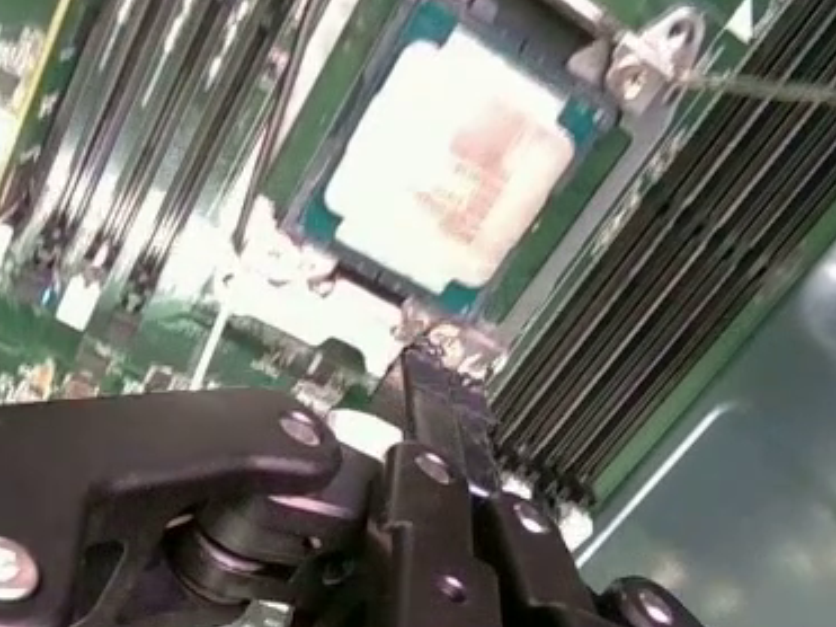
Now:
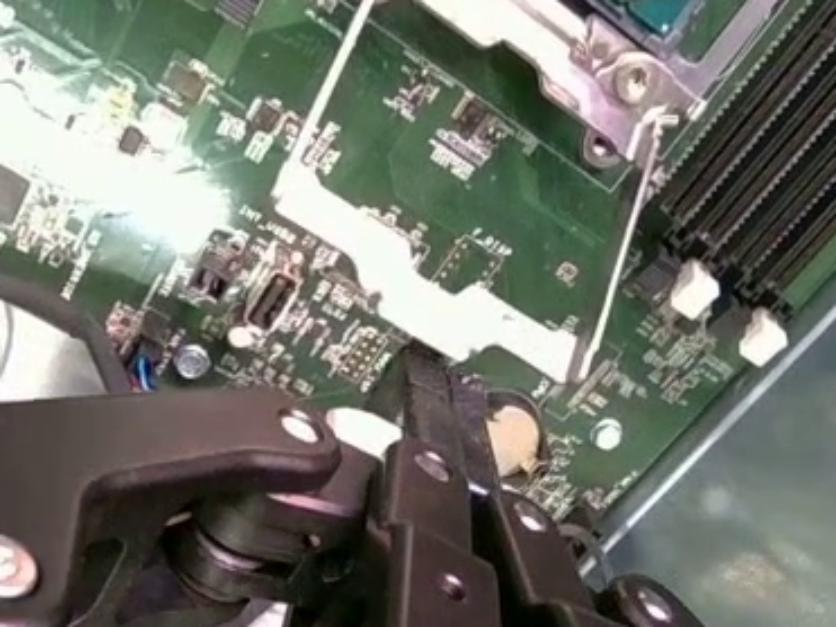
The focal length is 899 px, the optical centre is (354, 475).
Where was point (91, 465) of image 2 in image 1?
on the gripper
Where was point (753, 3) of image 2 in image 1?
[537, 283]
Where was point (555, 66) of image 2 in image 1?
[378, 347]
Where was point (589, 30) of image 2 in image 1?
[405, 313]
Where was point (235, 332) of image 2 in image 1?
hidden
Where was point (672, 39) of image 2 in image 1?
[473, 315]
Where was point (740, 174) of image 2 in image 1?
[544, 403]
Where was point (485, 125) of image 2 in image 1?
[334, 377]
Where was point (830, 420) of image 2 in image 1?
hidden
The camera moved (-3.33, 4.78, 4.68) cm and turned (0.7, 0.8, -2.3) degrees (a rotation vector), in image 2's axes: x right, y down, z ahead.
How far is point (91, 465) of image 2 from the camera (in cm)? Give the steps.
Same point in image 1: it moves with the camera, so can't triangulate
Depth ≈ 8.7 cm
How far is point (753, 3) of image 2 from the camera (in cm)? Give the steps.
Same point in image 1: (537, 283)
Lens distortion: small
Without the rotation = (537, 283) rotated by (-0.7, -0.8, 2.3) degrees = (531, 302)
Shift in y = 302 - 3 = 299 px
Pixels from centre = 302 - 475 = -173 px
Depth = (focal length · move down - pixels from centre · move ahead) / shift = (899 · 4.78 - (-173) · 4.68) / 299 = (4297.22 - (-809.64)) / 299 = 5106.86 / 299 = 17.1 cm
